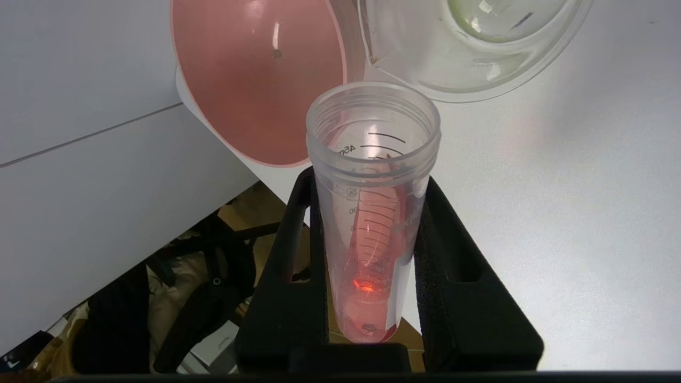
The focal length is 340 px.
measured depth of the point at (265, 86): 292 mm
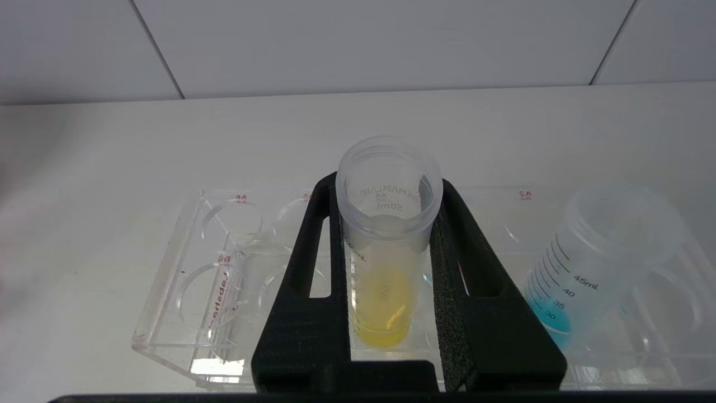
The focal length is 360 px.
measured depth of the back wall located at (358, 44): 316 mm
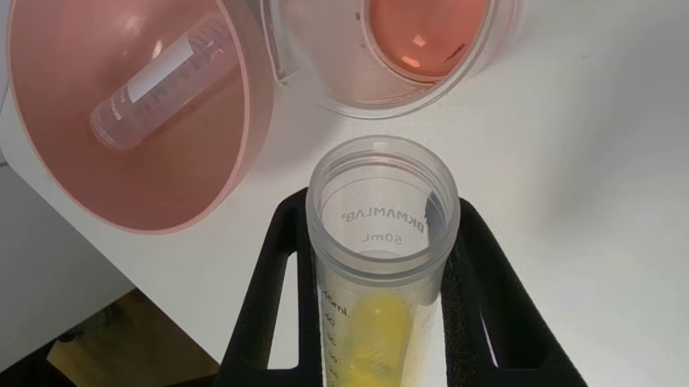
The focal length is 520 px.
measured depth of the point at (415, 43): 273 mm
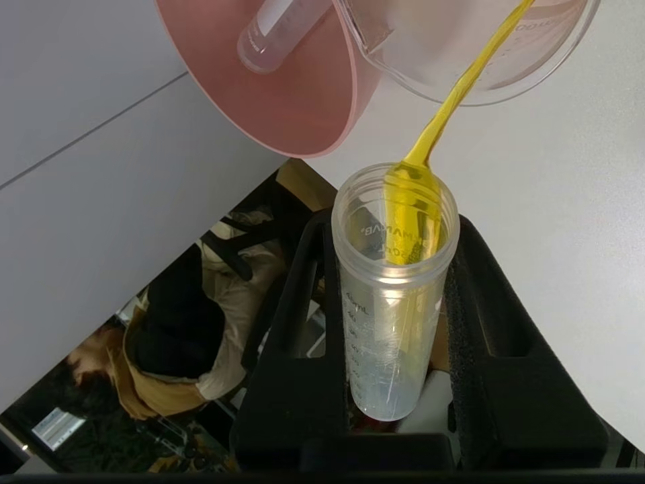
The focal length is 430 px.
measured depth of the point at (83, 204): 463 mm
